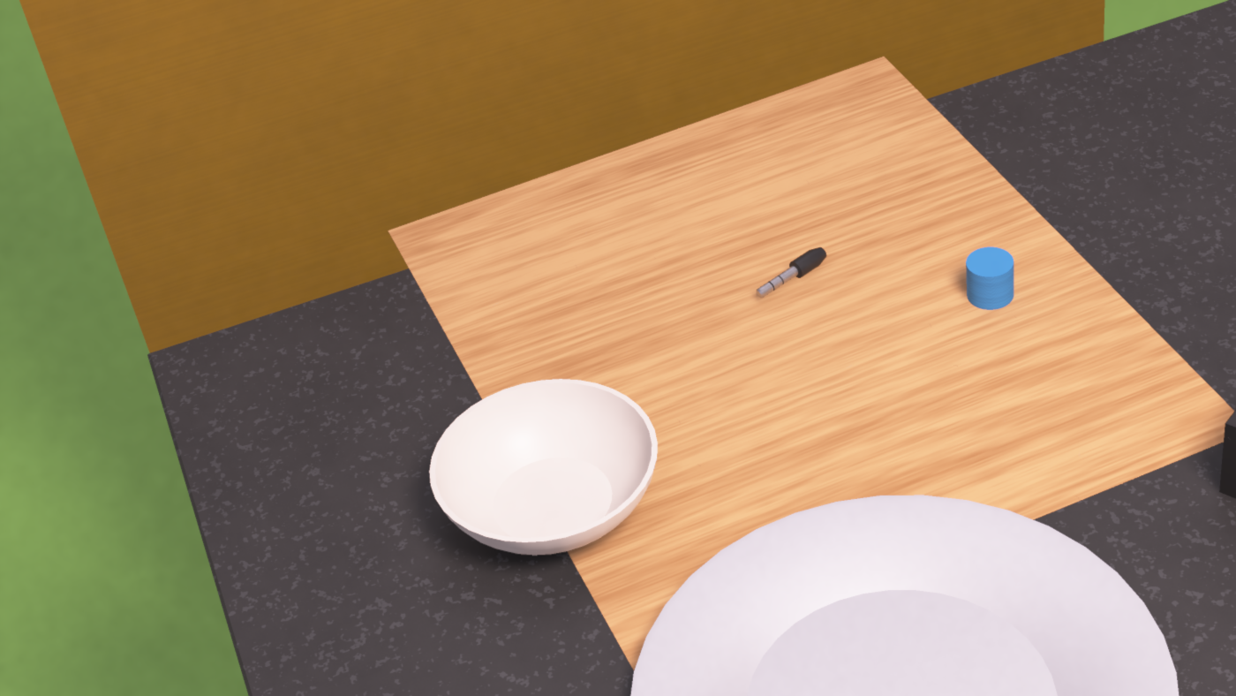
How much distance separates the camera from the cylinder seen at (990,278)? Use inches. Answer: about 47.3 inches
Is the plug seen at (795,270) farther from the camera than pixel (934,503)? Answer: yep
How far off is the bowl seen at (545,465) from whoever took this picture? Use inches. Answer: about 45.8 inches
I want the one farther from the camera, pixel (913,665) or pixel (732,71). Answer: pixel (732,71)
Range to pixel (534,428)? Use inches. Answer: about 46.1 inches
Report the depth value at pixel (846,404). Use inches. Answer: about 46.2 inches
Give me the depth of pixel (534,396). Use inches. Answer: about 46.0 inches
